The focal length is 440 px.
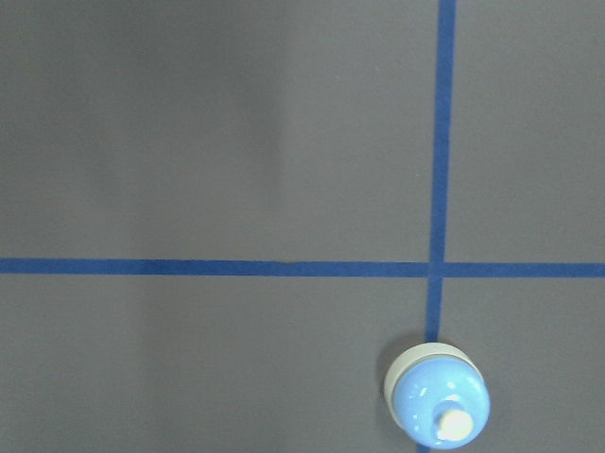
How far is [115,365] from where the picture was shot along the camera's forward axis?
10.57 inches

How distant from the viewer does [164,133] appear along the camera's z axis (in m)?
0.237

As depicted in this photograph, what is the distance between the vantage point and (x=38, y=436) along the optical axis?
0.277 meters

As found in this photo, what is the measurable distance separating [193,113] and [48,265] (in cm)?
12.2

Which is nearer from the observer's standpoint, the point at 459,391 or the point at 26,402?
the point at 459,391

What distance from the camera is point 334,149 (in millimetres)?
243

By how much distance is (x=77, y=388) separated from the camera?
271 millimetres

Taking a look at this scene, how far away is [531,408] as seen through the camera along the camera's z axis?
0.288 m

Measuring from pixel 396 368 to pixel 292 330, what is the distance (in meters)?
0.066

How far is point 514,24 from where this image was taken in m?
0.231

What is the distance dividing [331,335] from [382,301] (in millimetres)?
38

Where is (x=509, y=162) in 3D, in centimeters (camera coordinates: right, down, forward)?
(11.7, -3.7, 24.8)

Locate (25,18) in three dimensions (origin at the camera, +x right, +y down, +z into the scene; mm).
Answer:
(-140, -107, 221)

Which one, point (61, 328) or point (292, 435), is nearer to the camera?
point (61, 328)

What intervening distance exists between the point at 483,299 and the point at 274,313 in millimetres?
128

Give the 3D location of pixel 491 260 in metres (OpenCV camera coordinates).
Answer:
(0.113, 0.020, 0.262)

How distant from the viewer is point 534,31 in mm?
232

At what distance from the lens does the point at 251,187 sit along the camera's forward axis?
0.808 ft

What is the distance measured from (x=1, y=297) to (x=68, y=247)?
0.172ft

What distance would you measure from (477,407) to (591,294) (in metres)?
0.102

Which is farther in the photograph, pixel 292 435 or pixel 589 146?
pixel 292 435
